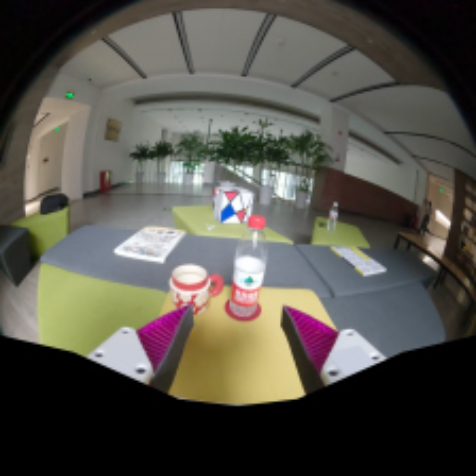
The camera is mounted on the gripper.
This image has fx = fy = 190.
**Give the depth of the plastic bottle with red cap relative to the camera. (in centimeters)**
34.8

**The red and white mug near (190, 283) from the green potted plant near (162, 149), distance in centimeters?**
629.0

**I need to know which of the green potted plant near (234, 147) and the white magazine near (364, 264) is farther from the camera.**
green potted plant

